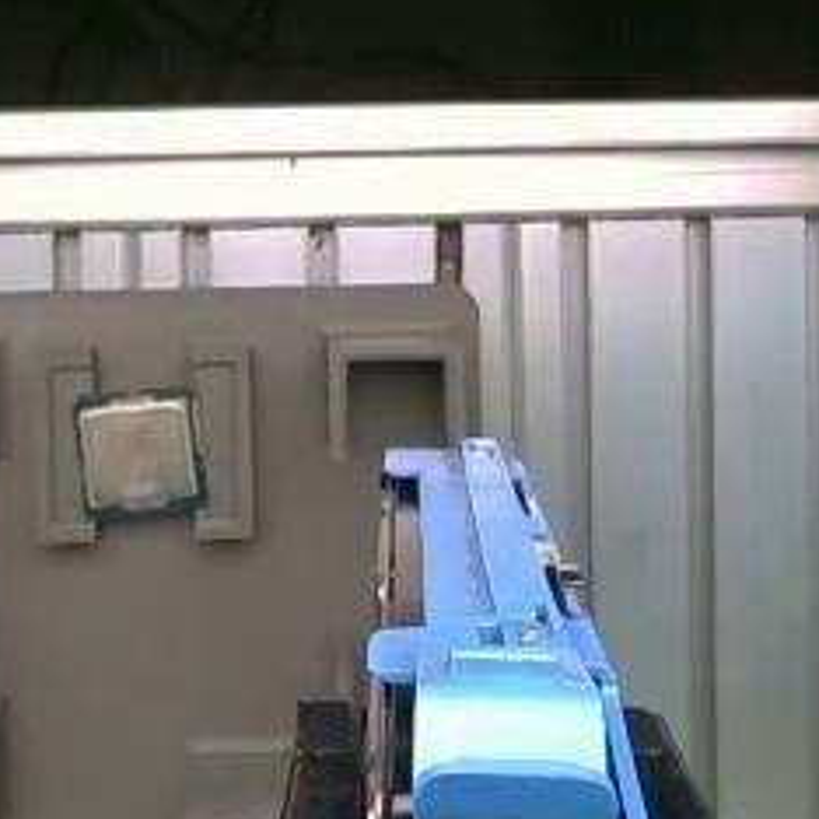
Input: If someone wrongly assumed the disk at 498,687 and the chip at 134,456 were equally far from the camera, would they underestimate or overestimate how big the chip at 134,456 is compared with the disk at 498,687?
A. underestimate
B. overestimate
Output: A. underestimate
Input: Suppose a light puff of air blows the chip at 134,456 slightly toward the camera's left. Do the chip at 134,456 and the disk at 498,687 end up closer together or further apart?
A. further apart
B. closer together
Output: A. further apart
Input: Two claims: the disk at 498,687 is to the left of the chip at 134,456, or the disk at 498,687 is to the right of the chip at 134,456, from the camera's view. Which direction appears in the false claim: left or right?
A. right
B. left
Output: B. left
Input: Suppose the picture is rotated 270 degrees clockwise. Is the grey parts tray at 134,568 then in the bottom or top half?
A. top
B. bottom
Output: B. bottom
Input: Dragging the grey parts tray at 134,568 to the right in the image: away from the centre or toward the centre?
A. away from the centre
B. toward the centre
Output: B. toward the centre
